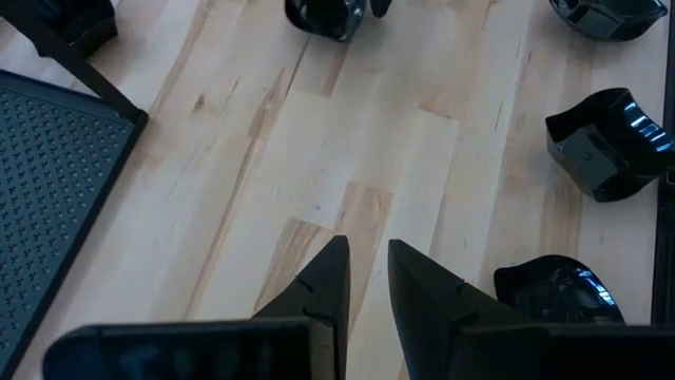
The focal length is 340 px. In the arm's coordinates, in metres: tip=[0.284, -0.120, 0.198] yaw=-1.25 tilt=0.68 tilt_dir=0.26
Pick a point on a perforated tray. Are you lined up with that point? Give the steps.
Perforated tray: at (66, 140)
Where the gripper would land if it went straight down: (342, 289)
Gap right in the picture ~ -0.275 m
Gap up in the picture ~ 0.143 m
Picture right, in the arm's axes = (cos(yaw), sin(yaw)) = (cos(-1.25), sin(-1.25)) = (0.315, -0.949)
Picture up, in the arm's axes = (-sin(yaw), cos(yaw)) = (0.949, 0.315)
Move = gap right * picture right + gap up * picture up = -0.275 * (0.315, -0.949) + 0.143 * (0.949, 0.315) = (0.049, 0.306) m
Goal = tip + move = (0.284, -0.120) + (0.049, 0.306) = (0.333, 0.186) m
Distance to move = sqrt(0.049**2 + 0.306**2) = 0.310 m
Lined up (within 0.02 m)? 0.310 >= 0.02, so no
